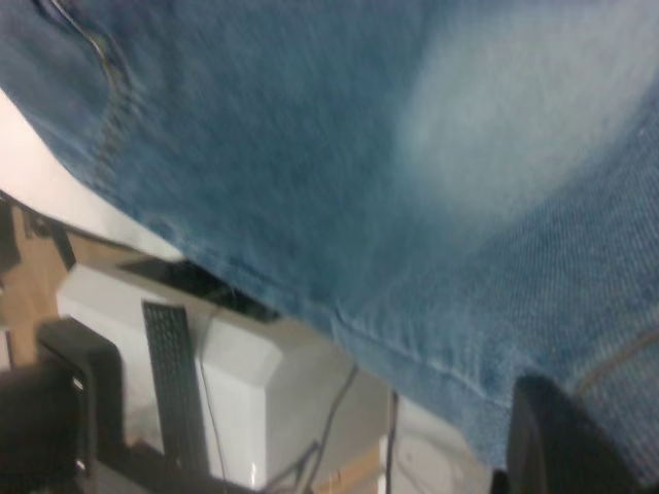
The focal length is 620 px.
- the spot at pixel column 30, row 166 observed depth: 691 millimeters
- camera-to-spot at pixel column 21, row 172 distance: 712 millimeters
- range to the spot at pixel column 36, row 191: 697 millimeters
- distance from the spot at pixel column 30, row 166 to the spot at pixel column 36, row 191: 28 millimeters
